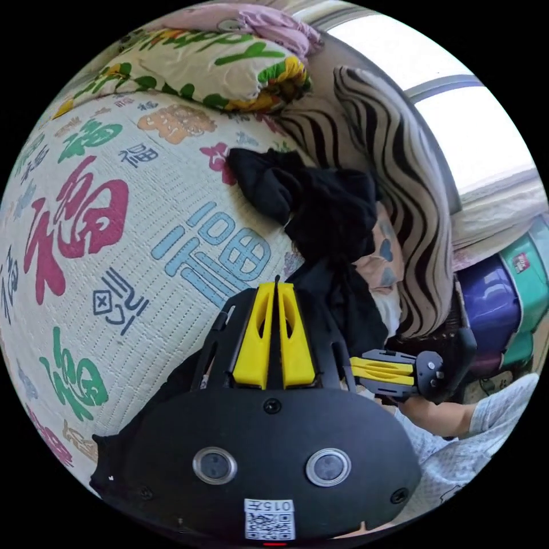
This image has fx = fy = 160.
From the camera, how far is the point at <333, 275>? 27.6 centimeters
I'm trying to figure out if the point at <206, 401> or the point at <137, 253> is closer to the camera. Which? The point at <206, 401>
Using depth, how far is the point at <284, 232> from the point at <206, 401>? 27.1 centimeters
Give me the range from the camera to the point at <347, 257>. 28.8 centimeters
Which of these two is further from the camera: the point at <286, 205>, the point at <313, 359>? The point at <286, 205>
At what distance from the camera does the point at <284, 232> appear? 28.0 centimeters
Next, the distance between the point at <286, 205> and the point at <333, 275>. 14.3 centimeters
